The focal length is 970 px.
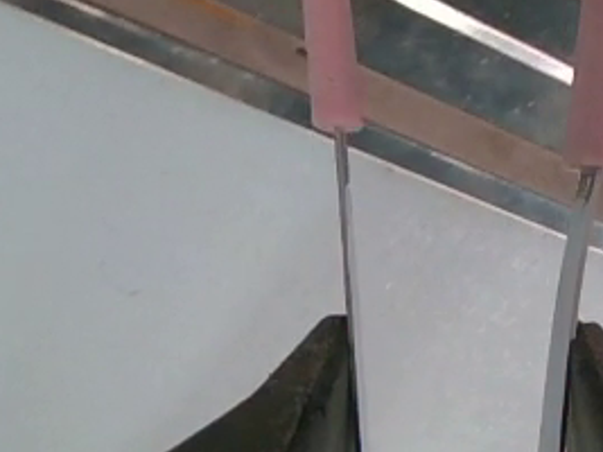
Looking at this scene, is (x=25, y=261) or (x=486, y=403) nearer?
(x=25, y=261)

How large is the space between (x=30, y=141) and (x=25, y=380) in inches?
3.60

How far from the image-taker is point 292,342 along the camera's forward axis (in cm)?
32.7

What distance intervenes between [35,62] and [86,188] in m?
0.040

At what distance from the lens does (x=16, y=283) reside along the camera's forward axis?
12.40 inches

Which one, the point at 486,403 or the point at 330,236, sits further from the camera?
the point at 486,403

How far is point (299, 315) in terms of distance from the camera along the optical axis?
1.051ft

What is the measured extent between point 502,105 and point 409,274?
0.066 m

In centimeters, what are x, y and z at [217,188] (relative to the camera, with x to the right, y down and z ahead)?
(-2.3, -1.1, 29.4)

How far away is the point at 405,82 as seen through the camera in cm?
27.0

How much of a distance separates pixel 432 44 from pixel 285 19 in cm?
4.0

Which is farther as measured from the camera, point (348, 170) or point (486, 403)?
point (486, 403)

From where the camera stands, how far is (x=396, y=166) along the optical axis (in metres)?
0.277

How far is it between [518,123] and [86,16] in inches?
4.68

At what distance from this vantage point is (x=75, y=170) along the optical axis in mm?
291

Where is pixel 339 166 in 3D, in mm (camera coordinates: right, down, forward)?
(12, -17, 281)

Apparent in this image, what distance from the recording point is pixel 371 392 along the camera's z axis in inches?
13.37

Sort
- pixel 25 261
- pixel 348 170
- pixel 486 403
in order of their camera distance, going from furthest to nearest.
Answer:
pixel 486 403 → pixel 25 261 → pixel 348 170

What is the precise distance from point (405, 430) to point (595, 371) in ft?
0.805

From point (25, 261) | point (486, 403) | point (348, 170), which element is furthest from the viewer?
point (486, 403)

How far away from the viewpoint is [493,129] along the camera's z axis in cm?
27.7

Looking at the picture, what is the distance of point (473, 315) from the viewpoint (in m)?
0.319

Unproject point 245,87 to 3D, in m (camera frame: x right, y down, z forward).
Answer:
(-0.013, -0.037, 0.264)
